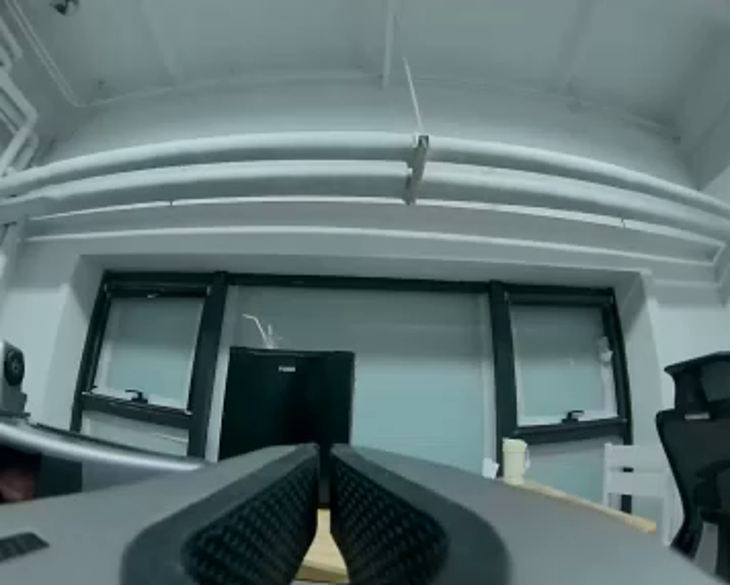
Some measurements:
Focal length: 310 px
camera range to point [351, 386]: 3.0 feet
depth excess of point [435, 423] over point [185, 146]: 1.7 feet
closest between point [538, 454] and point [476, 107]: point [538, 454]
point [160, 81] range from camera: 6.0 feet
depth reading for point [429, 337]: 5.8 feet
